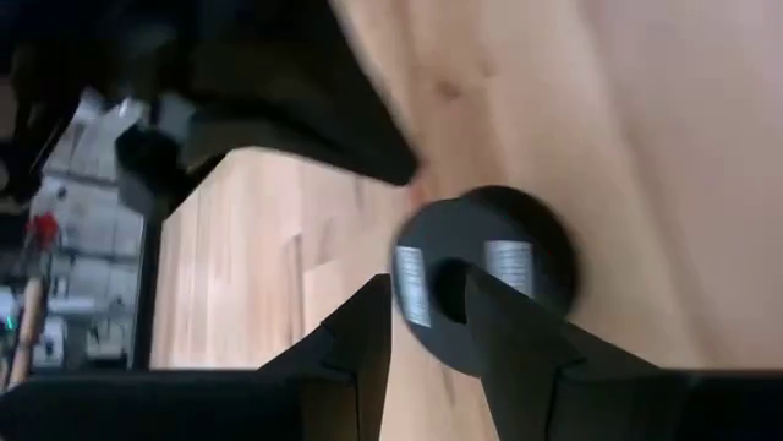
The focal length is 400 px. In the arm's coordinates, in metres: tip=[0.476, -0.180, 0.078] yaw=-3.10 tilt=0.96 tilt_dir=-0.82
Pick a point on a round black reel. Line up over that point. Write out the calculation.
Round black reel: pixel (493, 230)
Going straight down, the gripper lands at: (547, 313)
Error right in the picture ≈ 0.001 m
Error up in the picture ≈ 0.026 m
Picture right, in the arm's axes = (cos(yaw), sin(yaw)) = (cos(-3.10), sin(-3.10)) = (-0.999, -0.042)
Picture up, in the arm's axes = (-sin(yaw), cos(yaw)) = (0.042, -0.999)
Move = error right * picture right + error up * picture up = 0.001 * (-0.999, -0.042) + 0.026 * (0.042, -0.999) = (0.000, -0.026) m
New position = tip + move = (0.476, -0.180) + (0.000, -0.026) = (0.476, -0.206) m
Length of the move = sqrt(0.000^2 + (-0.026)^2) = 0.026 m
Lined up already (within 0.02 m)? 0.026 >= 0.02, so no
